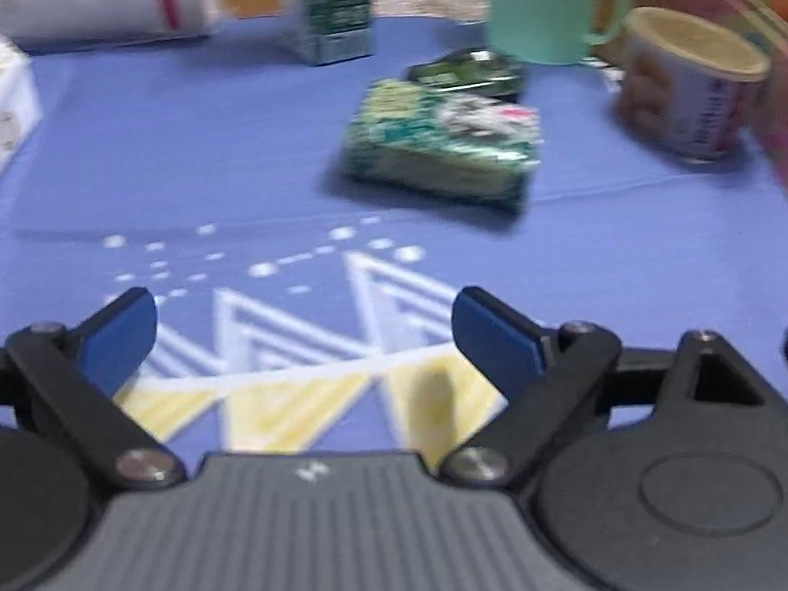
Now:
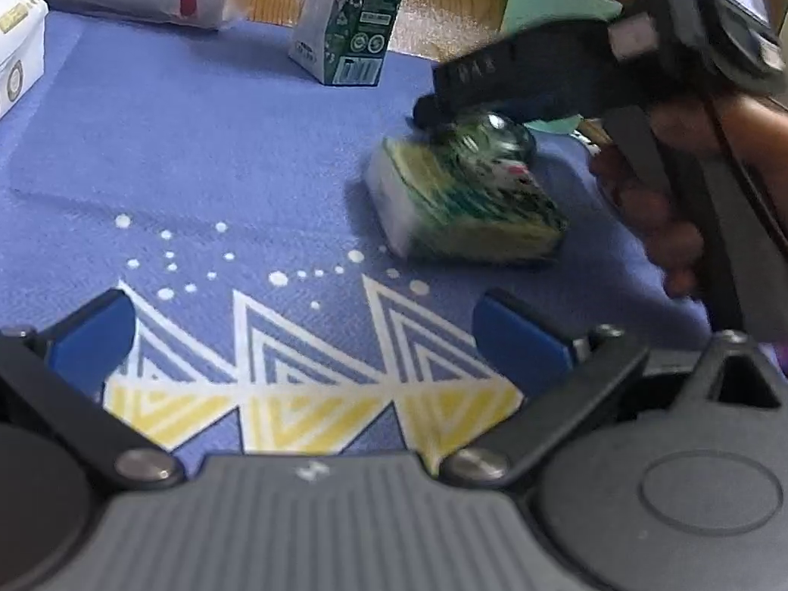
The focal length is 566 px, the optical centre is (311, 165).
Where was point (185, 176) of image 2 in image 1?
[174, 187]
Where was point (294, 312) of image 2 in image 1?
[279, 299]
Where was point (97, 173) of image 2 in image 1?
[91, 200]
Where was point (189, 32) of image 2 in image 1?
[180, 43]
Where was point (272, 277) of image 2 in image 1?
[258, 269]
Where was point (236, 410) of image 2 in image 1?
[222, 401]
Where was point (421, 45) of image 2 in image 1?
[419, 3]
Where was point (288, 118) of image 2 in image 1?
[277, 108]
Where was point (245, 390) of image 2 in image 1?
[231, 381]
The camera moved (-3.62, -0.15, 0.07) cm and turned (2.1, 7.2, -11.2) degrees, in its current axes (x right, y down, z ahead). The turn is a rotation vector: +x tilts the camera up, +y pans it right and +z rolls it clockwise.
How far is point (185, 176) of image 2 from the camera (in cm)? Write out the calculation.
Match in image 1: (174, 187)
Lens distortion: small
With the camera's turn undone = (174, 187) rotated by (-2.1, -7.2, 11.2) degrees = (92, 174)
Disparity in x = 92 − 185 = -93 px
Pixels from centre = 92 − 311 = -219 px
Depth = (focal length × move right − pixels from centre × move ahead) ÷ disparity = (566 × (-3.62) − (-219) × 0.07) ÷ (-93) = (-2048.92 − (-15.33)) ÷ (-93) = -2033.59 ÷ (-93) = 21.9 cm
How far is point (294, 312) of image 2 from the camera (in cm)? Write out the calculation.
Match in image 1: (279, 299)
Lens distortion: small
With the camera's turn undone = (279, 299) rotated by (-2.1, -7.2, 11.2) degrees = (178, 308)
Disparity in x = 178 − 294 = -116 px
Pixels from centre = 178 − 311 = -133 px
Depth = (focal length × move right − pixels from centre × move ahead) ÷ disparity = (566 × (-3.62) − (-133) × 0.07) ÷ (-116) = (-2048.92 − (-9.31)) ÷ (-116) = -2039.61 ÷ (-116) = 17.6 cm
